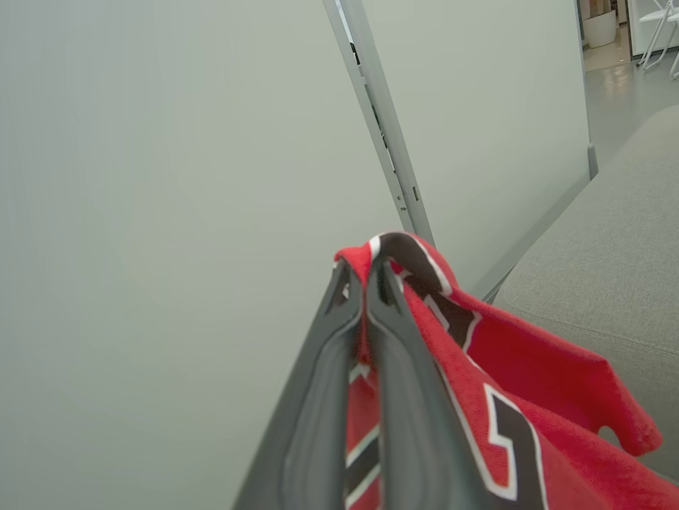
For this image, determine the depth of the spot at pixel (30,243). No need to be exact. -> approx. 42 centimetres
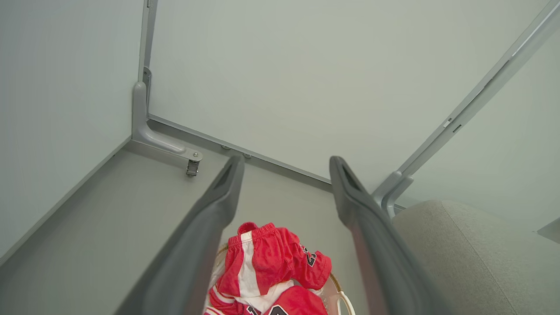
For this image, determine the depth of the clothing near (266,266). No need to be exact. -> approx. 40 centimetres
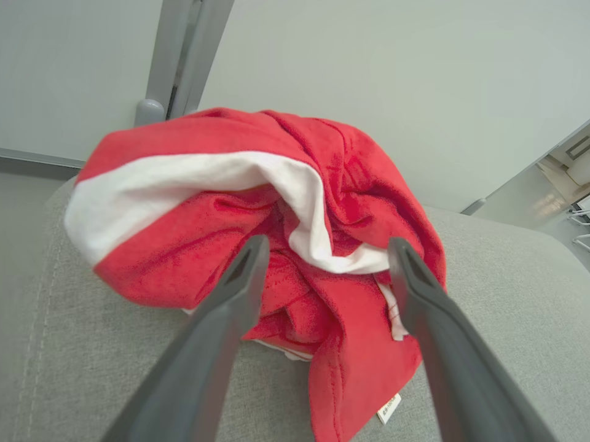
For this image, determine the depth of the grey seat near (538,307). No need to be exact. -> approx. 43 centimetres
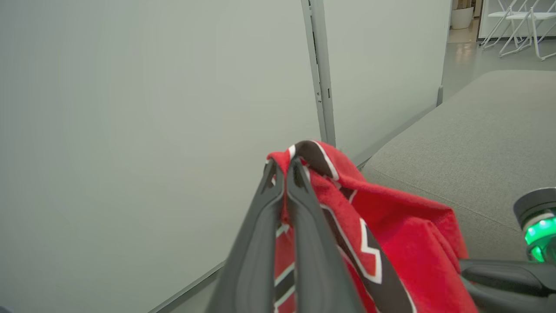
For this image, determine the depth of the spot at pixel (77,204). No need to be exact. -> approx. 45 centimetres
